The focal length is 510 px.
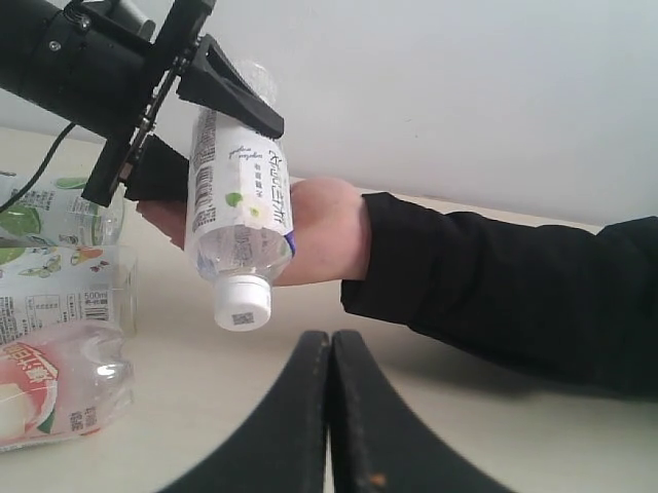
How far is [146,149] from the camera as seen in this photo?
310 mm

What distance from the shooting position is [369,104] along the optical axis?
25.84 inches

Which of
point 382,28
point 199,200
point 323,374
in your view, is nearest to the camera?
point 323,374

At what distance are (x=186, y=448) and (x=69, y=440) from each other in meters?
0.066

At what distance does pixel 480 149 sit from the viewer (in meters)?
0.676

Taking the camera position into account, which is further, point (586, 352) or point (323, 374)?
point (586, 352)

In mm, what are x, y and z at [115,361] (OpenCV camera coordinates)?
(-128, 82, 309)

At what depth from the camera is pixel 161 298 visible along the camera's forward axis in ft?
1.384

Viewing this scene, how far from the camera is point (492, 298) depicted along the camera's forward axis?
0.325 metres

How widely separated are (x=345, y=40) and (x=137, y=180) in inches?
15.57

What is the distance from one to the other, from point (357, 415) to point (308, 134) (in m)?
0.623

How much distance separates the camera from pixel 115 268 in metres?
0.377

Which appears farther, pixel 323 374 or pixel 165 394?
pixel 165 394

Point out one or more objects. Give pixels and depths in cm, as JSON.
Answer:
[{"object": "held bottle", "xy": [241, 200], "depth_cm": 25.6}, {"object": "pale wall", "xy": [463, 82], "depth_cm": 63.5}]

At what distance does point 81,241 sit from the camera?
0.443 metres

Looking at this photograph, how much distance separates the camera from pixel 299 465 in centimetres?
6.6

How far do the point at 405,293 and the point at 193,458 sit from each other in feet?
0.513

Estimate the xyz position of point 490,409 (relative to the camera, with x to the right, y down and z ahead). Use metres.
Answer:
(0.119, 0.133, 0.372)
